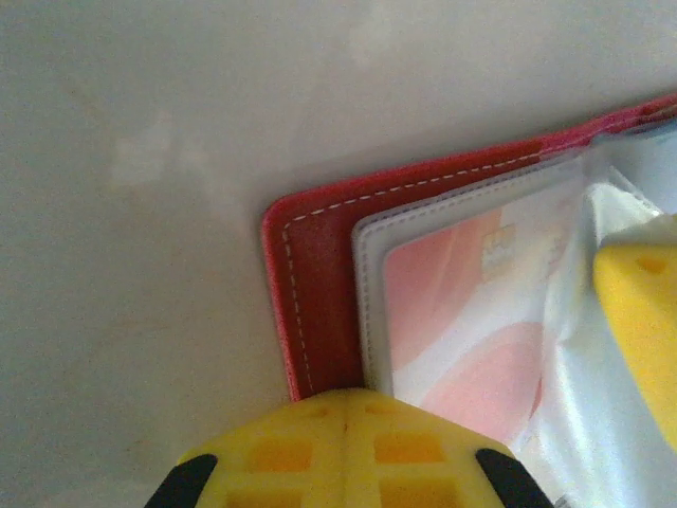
Operator: How far does the pink-and-white credit card @ (465, 319) sit from the spot at pixel (311, 187)?
Robot: ~52 millimetres
Operator: Guess how far the pink-and-white credit card @ (465, 319) is from the lens.
Robot: ~94 millimetres
Operator: Guess how far the spot at pixel (512, 266) is from the lens.
Robot: ~97 millimetres
Operator: If you stretched a string from the spot at pixel (635, 110) straight to the spot at pixel (308, 359), how long would it be?
Robot: ~101 millimetres
